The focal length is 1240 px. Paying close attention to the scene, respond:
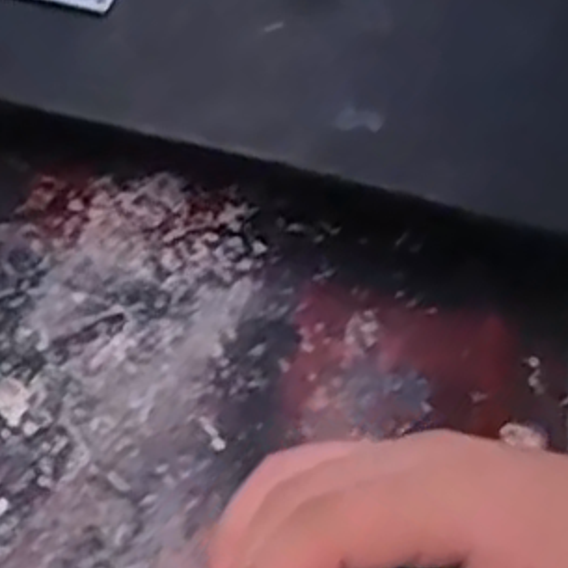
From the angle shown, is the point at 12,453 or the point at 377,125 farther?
the point at 377,125

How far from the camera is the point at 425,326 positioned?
408 mm

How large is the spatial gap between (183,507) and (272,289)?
88 mm

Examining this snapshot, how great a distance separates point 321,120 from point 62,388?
12.8 centimetres

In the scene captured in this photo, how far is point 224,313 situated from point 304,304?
0.089 feet

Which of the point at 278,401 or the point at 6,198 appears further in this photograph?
the point at 6,198

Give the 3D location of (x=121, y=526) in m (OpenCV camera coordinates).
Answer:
(-0.046, 0.069, 0.355)

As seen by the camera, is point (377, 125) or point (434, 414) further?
point (377, 125)

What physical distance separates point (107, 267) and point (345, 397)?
0.095 m

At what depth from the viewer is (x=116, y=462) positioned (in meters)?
0.368

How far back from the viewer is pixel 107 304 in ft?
1.344

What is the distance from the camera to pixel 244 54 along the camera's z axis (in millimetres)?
449

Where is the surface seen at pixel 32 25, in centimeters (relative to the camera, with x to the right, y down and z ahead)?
(-9.2, -9.5, 45.6)

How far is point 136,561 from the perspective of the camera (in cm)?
34.8

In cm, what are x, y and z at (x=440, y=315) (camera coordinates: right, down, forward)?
(5.2, 1.1, 41.0)

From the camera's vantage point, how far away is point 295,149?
1.355ft

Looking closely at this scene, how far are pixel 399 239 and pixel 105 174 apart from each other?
0.359ft

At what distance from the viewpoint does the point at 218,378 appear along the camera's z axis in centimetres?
39.0

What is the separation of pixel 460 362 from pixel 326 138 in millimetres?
88

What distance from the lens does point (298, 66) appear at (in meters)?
0.446

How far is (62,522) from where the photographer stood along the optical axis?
35.5 centimetres
